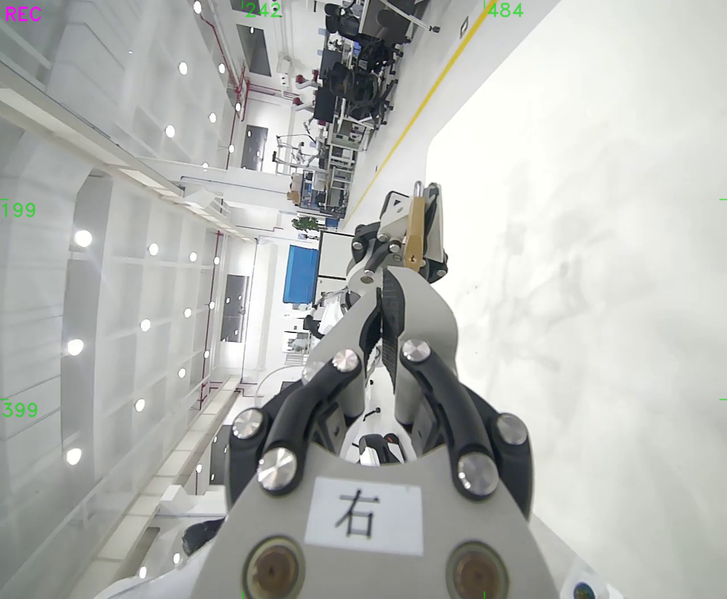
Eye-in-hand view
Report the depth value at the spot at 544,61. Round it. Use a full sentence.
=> The depth of the spot at 544,61 is 33 centimetres.
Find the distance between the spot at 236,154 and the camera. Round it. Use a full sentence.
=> In this image, the depth of the spot at 236,154 is roughly 667 centimetres.
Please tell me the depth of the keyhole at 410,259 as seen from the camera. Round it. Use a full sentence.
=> From the lens, the keyhole at 410,259 is about 21 centimetres away.
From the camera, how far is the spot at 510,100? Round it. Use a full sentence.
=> The camera is separated from the spot at 510,100 by 39 centimetres.
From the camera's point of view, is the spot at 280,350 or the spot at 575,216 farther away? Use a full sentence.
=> Of the spot at 575,216 and the spot at 280,350, the one farther from the camera is the spot at 280,350.
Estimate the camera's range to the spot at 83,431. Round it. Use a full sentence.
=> The scene depth at the spot at 83,431 is 355 centimetres.
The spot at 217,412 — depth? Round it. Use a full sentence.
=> The range from the camera to the spot at 217,412 is 640 centimetres.
